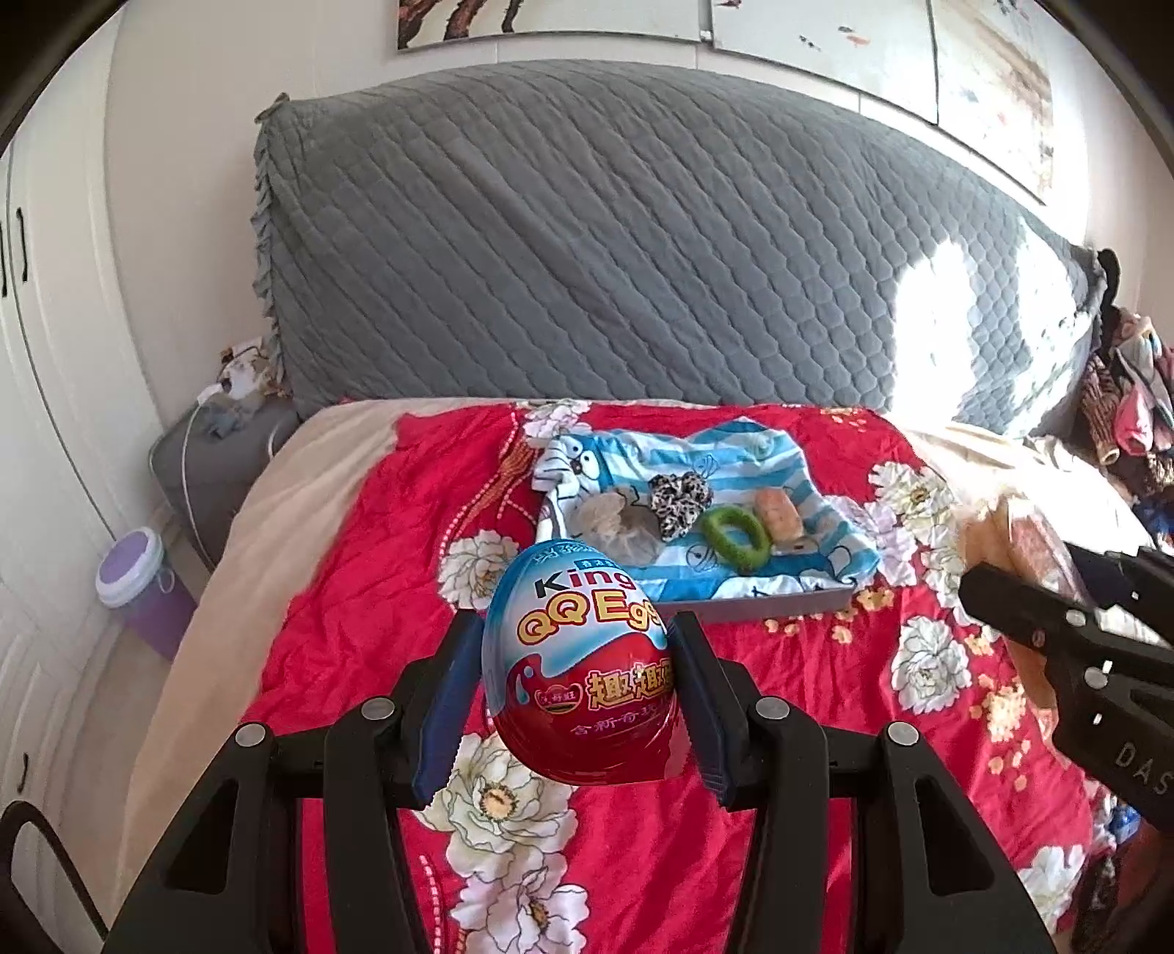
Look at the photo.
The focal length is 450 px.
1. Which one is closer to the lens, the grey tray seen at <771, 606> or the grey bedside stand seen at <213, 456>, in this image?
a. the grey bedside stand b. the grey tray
b
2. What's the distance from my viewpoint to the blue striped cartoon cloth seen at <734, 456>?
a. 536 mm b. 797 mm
a
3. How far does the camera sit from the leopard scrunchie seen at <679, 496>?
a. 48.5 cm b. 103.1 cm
a
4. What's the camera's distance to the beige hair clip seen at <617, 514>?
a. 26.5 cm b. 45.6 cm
b
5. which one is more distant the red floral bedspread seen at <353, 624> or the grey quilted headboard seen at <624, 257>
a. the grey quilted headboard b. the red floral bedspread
a
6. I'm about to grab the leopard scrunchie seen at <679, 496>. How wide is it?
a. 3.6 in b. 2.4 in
b
